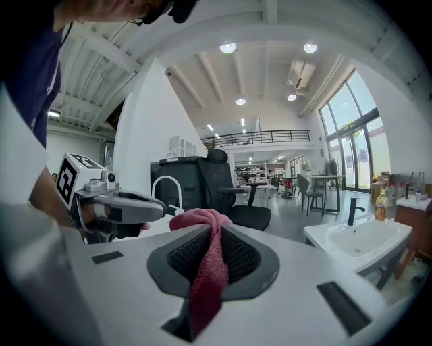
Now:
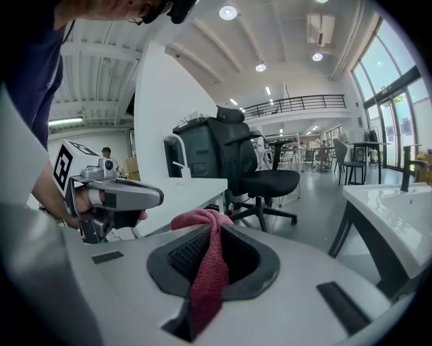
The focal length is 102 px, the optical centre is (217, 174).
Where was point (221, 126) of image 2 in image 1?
[209, 166]
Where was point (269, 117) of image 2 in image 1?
[241, 146]
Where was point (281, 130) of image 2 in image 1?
[250, 158]
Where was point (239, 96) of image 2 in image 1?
[217, 124]
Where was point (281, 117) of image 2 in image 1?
[251, 147]
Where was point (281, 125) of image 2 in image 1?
[251, 154]
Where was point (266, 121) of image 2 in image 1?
[238, 150]
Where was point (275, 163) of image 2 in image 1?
[250, 200]
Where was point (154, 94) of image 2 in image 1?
[147, 120]
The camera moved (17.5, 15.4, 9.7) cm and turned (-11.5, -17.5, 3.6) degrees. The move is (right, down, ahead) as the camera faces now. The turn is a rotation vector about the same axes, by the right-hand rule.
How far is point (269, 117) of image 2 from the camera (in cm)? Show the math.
Match in image 1: (241, 146)
Lens distortion: too large to triangulate
Depth by eye ≈ 472.6 cm
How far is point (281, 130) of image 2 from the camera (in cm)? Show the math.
Match in image 1: (250, 158)
Lens distortion: too large to triangulate
Depth by eye ≈ 549.2 cm
